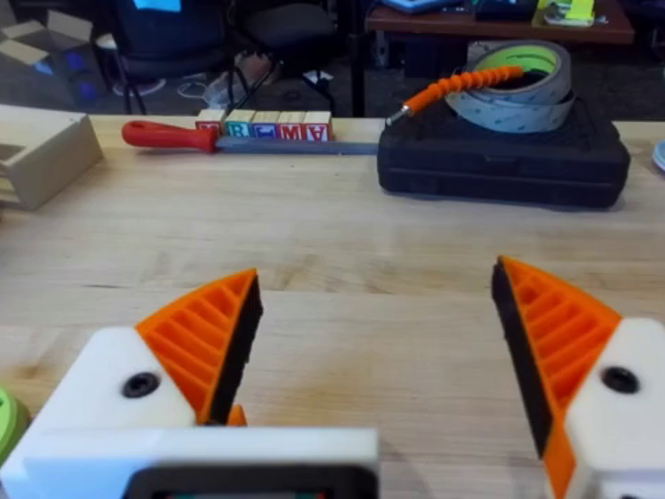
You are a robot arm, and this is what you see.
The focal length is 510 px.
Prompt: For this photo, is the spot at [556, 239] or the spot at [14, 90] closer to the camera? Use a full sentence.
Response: In the depth comparison of the spot at [556, 239] and the spot at [14, 90], the closer one is the spot at [556, 239].

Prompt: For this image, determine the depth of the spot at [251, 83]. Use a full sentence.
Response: Measured from the camera, the spot at [251, 83] is 8.6 ft away.

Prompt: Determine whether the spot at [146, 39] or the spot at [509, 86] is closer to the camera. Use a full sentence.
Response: Between the spot at [146, 39] and the spot at [509, 86], the one that comes first in depth is the spot at [509, 86].

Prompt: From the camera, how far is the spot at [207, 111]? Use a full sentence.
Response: In camera coordinates, the spot at [207, 111] has a depth of 2.0 ft.

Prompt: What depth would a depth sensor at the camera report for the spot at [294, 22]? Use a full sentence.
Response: The spot at [294, 22] sits 8.0 ft from the camera.

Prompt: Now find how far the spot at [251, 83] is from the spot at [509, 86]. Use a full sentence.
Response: The real-world distance between the spot at [509, 86] and the spot at [251, 83] is approximately 7.6 ft.

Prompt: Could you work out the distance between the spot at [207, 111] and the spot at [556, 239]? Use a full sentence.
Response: Going straight from the spot at [207, 111] to the spot at [556, 239] covers 1.4 ft.

